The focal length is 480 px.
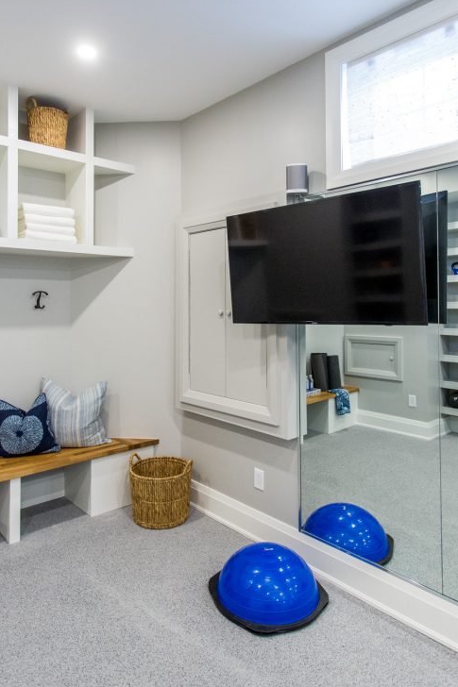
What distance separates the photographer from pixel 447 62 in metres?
1.96

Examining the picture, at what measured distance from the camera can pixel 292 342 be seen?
2615 millimetres

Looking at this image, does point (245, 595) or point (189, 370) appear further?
point (189, 370)

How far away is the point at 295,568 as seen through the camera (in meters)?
2.23

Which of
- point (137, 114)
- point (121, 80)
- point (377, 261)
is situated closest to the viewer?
point (377, 261)

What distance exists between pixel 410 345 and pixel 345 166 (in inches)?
37.3

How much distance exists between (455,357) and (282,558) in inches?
45.7

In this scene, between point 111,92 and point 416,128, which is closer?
point 416,128

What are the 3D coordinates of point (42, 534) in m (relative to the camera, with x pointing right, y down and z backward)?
(-1.13, 1.14, -2.99)

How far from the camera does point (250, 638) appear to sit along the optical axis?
6.99ft

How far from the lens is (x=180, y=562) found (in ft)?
8.78

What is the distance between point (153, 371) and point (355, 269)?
5.95 ft

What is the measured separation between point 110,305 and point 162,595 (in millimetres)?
1851

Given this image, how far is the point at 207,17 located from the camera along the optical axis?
2.07 meters

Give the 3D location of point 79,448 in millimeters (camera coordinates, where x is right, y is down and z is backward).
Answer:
(-992, 686, -3244)

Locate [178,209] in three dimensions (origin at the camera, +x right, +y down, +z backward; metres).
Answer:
(-0.37, -0.98, -3.37)

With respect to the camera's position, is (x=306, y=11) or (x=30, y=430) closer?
(x=306, y=11)

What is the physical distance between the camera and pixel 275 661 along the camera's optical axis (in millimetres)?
1999

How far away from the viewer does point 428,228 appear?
77.9 inches

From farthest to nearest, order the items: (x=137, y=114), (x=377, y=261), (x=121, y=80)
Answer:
(x=137, y=114) → (x=121, y=80) → (x=377, y=261)

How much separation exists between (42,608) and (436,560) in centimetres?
176

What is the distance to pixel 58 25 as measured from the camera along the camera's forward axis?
6.85ft

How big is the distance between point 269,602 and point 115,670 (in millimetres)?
654
